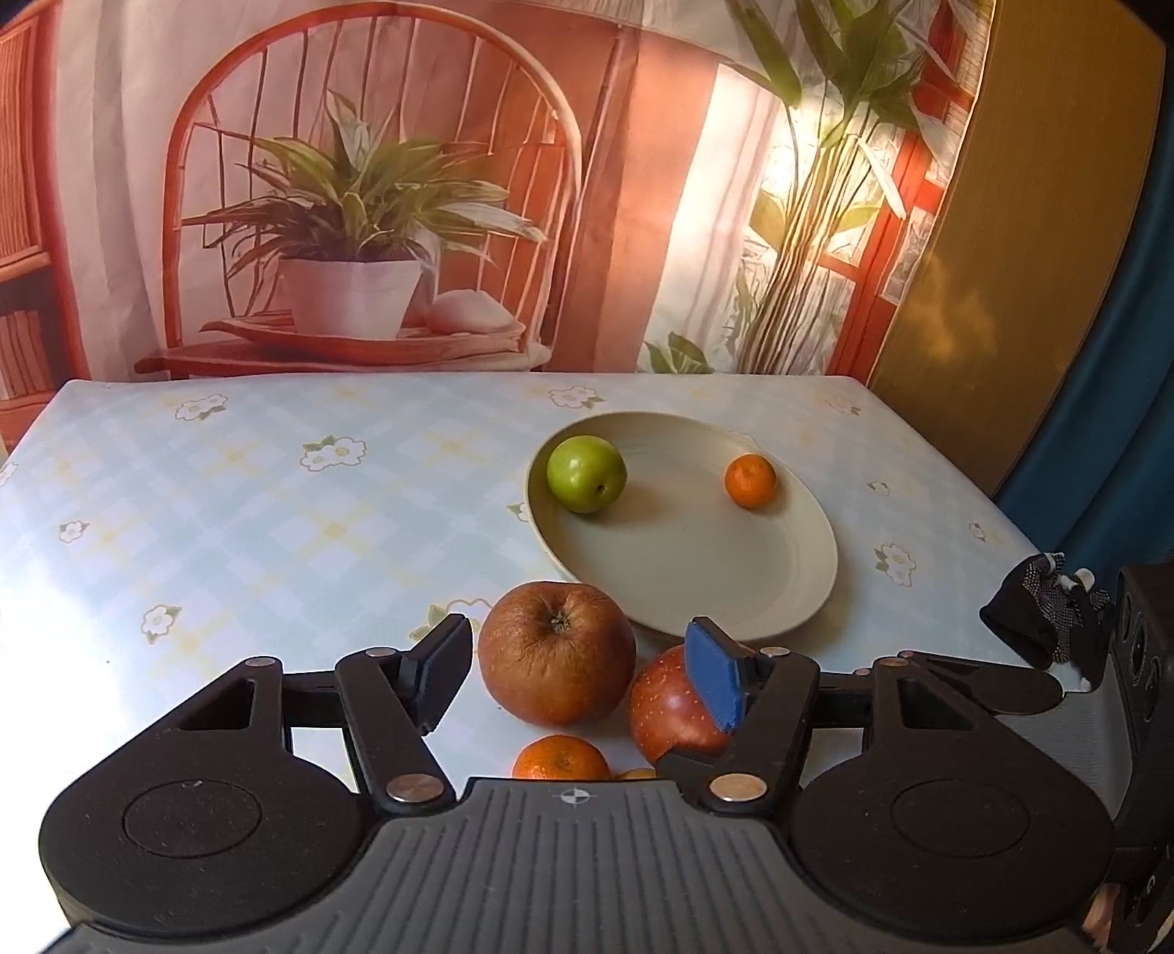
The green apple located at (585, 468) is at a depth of 30.6 centimetres.
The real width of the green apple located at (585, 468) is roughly 4.4 centimetres.
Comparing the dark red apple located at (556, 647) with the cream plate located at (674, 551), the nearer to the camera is the dark red apple.
